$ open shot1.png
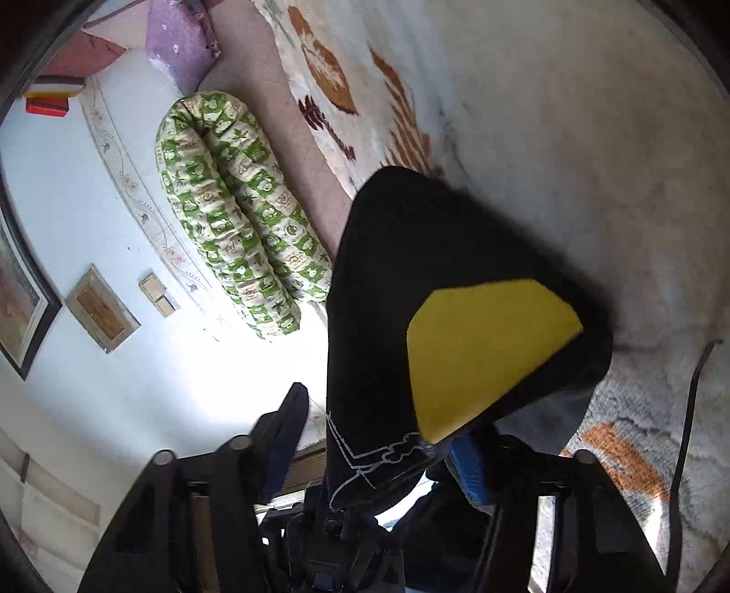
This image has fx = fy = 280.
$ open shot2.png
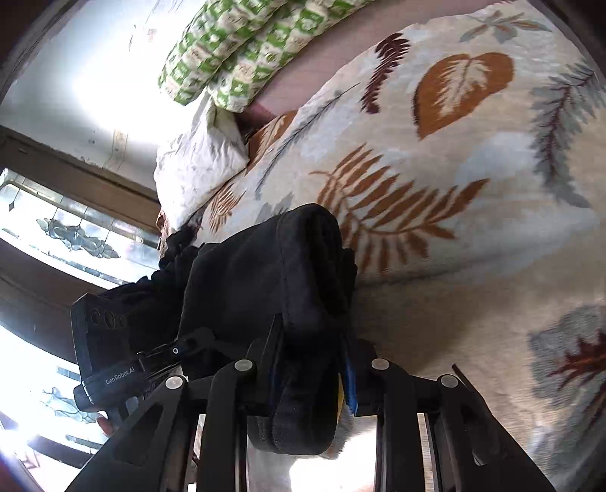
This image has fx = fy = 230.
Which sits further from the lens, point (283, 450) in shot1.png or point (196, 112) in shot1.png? point (196, 112) in shot1.png
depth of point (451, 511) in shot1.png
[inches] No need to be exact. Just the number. 15
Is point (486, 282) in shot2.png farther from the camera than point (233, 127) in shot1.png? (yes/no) No
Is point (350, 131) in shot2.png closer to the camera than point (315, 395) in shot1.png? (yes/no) Yes
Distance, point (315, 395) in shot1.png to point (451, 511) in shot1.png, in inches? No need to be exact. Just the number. 36
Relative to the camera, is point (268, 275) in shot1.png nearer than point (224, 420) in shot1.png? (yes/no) Yes
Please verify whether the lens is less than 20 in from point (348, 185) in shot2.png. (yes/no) Yes
